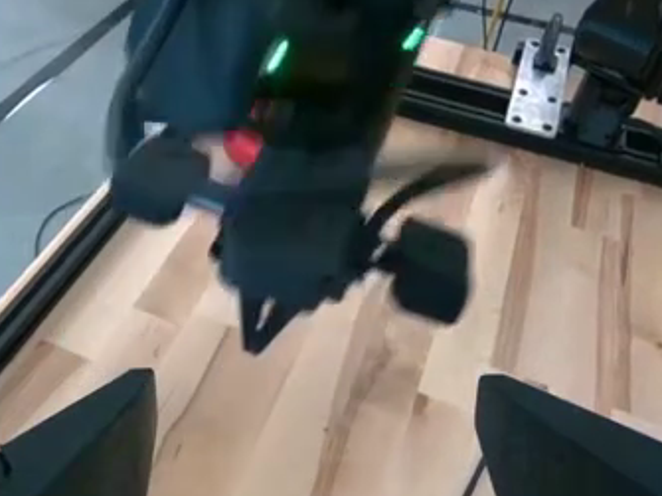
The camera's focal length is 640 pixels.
Q1. closer to camera: the spot at pixel (127, 437) or the spot at pixel (417, 277)?
Options: the spot at pixel (417, 277) | the spot at pixel (127, 437)
A1. the spot at pixel (127, 437)

Q2. quick check: the spot at pixel (58, 190) or the spot at pixel (374, 378) closer to cam?
Options: the spot at pixel (58, 190) | the spot at pixel (374, 378)
A2. the spot at pixel (374, 378)

Q3. From this vantage point, how far off is the spot at pixel (548, 147)?
Options: 140.6 cm | 31.8 cm | 66.9 cm | 295.6 cm
A3. 66.9 cm

Q4. Distance of the spot at pixel (408, 346) relative to the spot at pixel (417, 277)?
Options: 67.4 cm | 18.5 cm | 35.3 cm
A4. 18.5 cm

Q5. The spot at pixel (548, 147) and the spot at pixel (338, 228): distance?
Options: 47.0 cm | 75.7 cm | 29.1 cm | 122.0 cm
A5. 47.0 cm

Q6. Looking at this photo, what's the depth of the spot at pixel (338, 228)?
Options: 55.6 cm | 25.9 cm | 12.1 cm | 119.4 cm
A6. 25.9 cm

Q7. Depth estimate for the spot at pixel (408, 346), please.
Options: 48.3 cm | 26.9 cm | 86.5 cm
A7. 48.3 cm

